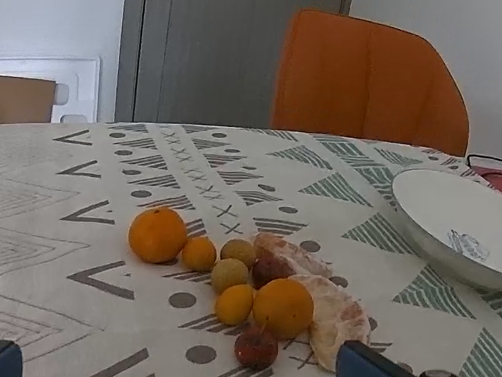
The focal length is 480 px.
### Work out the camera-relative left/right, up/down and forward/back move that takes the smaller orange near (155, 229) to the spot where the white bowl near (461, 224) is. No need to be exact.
right by 0.33 metres / up by 0.01 metres / forward by 0.12 metres

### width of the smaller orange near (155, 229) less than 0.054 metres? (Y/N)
Y

